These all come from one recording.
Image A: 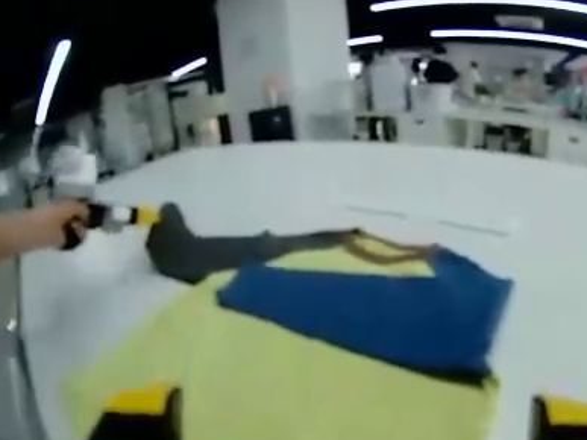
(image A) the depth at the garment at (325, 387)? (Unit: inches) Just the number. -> 9
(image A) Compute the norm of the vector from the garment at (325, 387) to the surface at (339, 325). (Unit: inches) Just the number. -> 3
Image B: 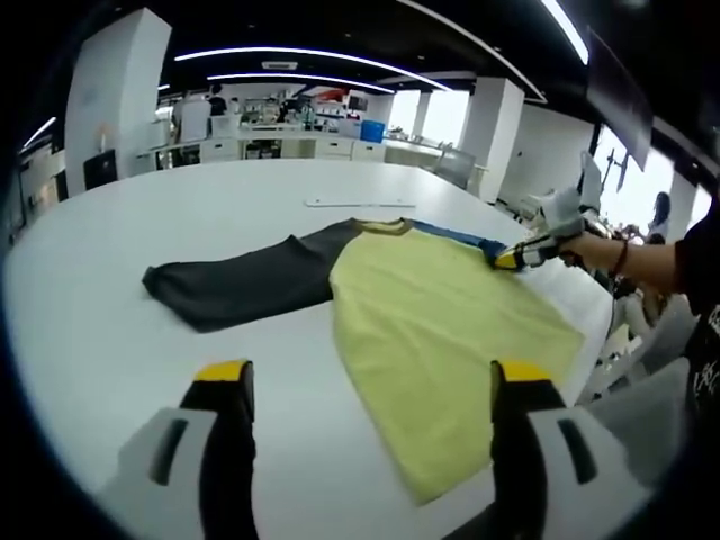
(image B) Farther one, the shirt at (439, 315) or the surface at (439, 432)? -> shirt at (439, 315)
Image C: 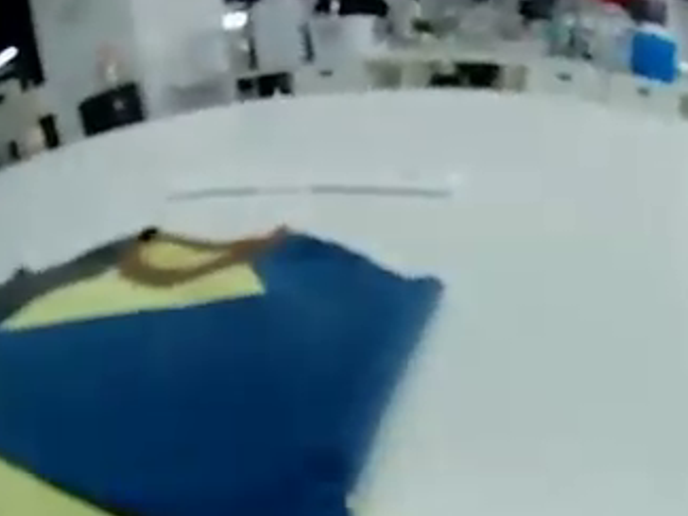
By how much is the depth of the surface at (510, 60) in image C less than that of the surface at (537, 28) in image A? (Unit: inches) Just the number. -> 73
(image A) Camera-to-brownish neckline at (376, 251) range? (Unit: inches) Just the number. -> 16
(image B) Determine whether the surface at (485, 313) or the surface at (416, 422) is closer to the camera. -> surface at (416, 422)
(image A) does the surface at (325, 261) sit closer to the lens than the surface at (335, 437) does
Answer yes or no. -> no
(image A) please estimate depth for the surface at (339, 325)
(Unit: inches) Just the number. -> 11
